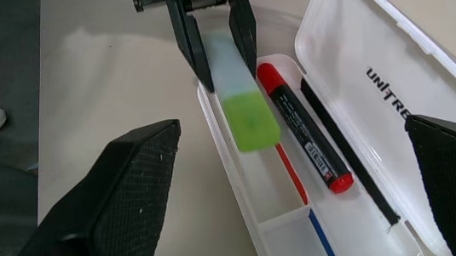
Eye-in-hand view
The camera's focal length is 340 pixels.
* **grip width for the highlighter at (239,95):** 26 millimetres
* **the red marker at (303,128) z-depth:** 245 millimetres
